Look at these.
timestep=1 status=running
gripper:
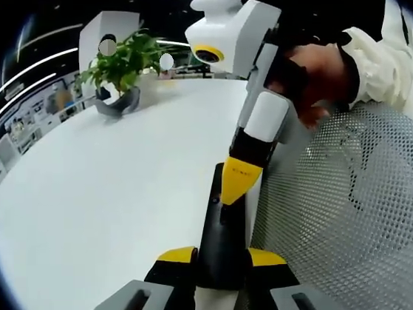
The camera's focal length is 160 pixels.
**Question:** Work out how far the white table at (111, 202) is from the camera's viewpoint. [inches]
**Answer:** 6.8

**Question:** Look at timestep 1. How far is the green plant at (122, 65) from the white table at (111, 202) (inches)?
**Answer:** 19.7

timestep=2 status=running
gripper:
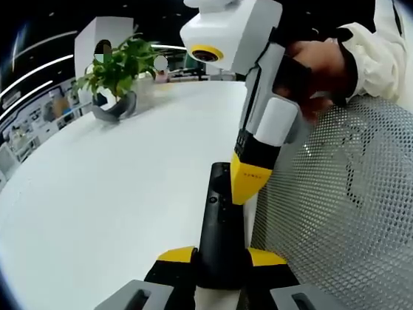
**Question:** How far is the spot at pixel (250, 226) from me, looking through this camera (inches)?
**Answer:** 5.5

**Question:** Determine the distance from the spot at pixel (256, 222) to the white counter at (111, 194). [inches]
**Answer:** 7.7

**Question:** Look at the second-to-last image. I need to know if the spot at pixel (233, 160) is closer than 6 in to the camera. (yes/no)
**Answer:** Yes

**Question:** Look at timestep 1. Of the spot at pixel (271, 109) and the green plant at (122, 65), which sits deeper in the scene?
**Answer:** green plant at (122, 65)

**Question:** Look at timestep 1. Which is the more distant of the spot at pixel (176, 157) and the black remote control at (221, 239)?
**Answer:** spot at pixel (176, 157)

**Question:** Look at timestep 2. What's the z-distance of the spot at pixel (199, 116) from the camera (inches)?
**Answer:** 17.1

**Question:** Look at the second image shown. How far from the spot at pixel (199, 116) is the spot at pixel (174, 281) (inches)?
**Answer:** 16.3

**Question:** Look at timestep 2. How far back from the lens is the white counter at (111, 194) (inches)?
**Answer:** 7.5

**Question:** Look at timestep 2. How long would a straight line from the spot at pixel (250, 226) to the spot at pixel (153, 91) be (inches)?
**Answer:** 24.2

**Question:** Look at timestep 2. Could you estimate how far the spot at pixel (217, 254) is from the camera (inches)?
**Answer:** 3.7

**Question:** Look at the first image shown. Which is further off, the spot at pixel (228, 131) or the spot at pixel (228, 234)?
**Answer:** spot at pixel (228, 131)

